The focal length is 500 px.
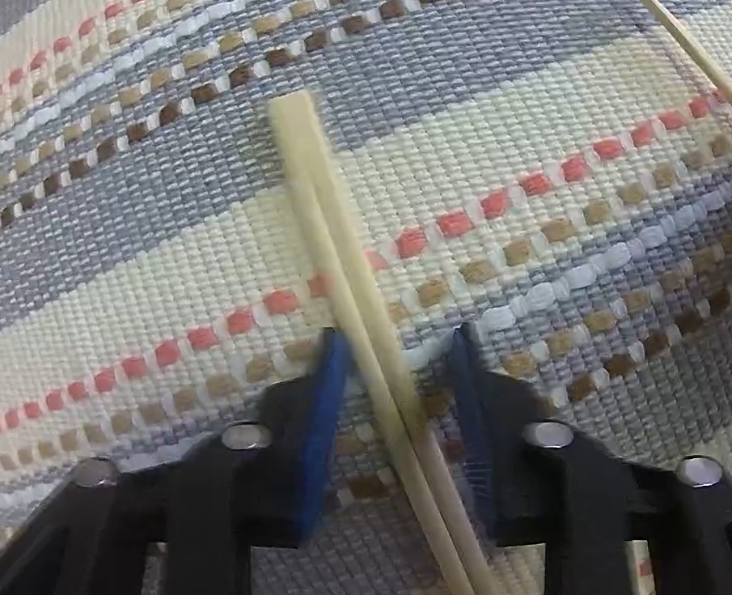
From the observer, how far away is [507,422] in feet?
0.266

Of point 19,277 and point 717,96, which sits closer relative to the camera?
point 717,96

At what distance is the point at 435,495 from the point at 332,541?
0.033m

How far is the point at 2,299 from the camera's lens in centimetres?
14.7

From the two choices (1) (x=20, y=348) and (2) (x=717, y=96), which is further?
(1) (x=20, y=348)

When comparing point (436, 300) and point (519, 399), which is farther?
point (436, 300)

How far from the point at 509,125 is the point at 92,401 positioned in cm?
15.5

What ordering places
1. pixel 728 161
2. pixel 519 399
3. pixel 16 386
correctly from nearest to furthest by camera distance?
1. pixel 519 399
2. pixel 728 161
3. pixel 16 386

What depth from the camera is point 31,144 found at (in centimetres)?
14.8

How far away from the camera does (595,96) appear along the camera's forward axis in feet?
0.424

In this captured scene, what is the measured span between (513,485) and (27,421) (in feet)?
0.533

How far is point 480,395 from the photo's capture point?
0.090 metres

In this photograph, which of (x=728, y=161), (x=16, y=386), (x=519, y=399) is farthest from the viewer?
(x=16, y=386)

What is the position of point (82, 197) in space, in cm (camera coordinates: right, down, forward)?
(-9.5, -2.9, 14.4)

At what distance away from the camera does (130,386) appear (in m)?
0.140

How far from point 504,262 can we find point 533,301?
13 millimetres

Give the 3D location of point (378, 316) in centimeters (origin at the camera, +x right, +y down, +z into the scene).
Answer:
(0.3, 0.5, 13.3)

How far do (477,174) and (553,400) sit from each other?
0.066m

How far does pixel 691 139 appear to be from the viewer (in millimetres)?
126

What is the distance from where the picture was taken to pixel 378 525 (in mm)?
132

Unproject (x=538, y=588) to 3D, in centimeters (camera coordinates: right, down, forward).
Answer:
(5.0, 9.1, 12.7)

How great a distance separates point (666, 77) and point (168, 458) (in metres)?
0.197

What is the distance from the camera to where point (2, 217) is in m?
0.148
